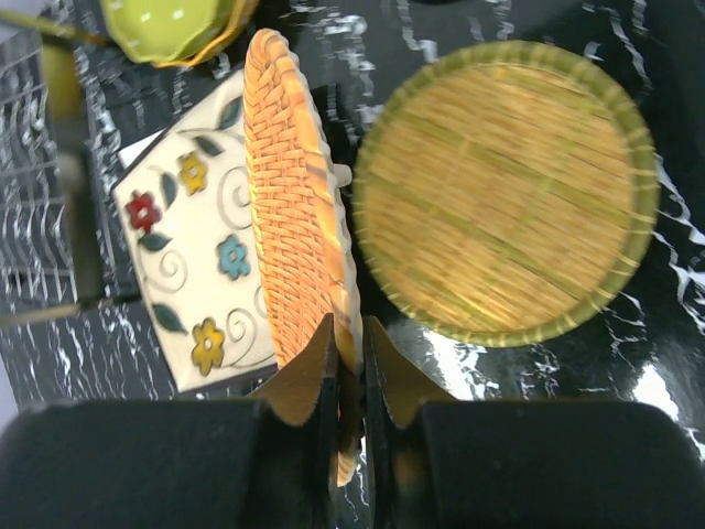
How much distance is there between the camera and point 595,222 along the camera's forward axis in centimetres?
23.2

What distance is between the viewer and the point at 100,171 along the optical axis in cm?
51.2

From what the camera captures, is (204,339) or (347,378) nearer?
(347,378)

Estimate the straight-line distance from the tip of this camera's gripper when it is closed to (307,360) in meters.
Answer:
0.05

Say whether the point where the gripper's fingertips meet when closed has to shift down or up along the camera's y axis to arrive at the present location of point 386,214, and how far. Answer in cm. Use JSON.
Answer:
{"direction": "up", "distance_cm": 5.7}

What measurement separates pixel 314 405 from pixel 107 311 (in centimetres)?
57.2

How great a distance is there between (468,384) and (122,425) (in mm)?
295

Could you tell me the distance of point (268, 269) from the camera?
0.25m

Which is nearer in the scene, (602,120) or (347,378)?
(347,378)

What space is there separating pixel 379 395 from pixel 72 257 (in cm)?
44.4

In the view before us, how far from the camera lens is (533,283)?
0.26 metres

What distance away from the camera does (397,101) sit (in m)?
0.28

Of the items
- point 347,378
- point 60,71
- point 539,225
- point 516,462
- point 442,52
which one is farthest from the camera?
point 60,71

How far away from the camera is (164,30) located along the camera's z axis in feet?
1.22

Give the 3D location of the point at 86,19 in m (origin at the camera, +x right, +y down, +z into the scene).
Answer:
(-0.306, -0.282, 0.482)

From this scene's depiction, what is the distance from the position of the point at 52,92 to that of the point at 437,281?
1.308ft

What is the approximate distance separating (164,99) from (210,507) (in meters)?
0.48

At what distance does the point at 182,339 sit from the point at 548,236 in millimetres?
313

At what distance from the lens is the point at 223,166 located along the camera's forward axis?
33.5 cm

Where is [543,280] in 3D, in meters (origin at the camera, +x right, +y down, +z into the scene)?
(0.109, 0.007, 0.252)

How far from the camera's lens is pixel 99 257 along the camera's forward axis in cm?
44.5

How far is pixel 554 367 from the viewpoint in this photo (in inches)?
10.66

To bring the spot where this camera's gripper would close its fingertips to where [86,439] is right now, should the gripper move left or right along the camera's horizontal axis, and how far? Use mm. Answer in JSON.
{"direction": "left", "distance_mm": 19}

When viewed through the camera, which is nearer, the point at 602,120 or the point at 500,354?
the point at 602,120

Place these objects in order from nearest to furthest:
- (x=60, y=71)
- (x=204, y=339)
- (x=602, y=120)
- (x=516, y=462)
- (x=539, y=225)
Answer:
(x=516, y=462) < (x=602, y=120) < (x=539, y=225) < (x=204, y=339) < (x=60, y=71)

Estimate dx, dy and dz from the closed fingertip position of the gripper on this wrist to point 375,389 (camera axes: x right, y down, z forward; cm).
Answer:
(0.5, 0.5, -6.3)

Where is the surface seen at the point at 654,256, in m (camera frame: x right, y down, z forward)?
(0.164, -0.007, 0.234)
